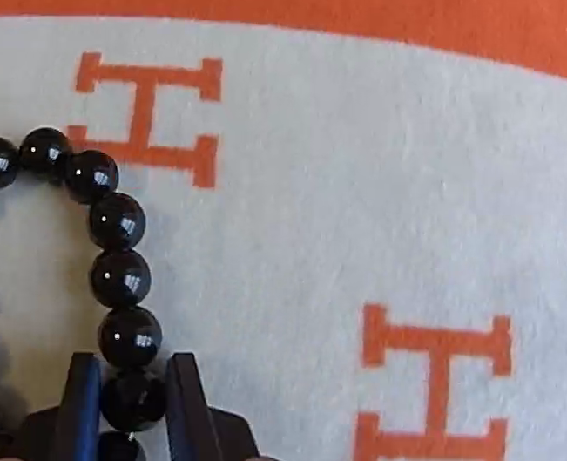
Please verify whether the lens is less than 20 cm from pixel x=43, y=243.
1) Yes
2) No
1) Yes
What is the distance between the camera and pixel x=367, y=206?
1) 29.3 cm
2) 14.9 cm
2) 14.9 cm
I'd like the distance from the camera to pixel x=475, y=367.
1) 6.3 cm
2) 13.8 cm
2) 13.8 cm
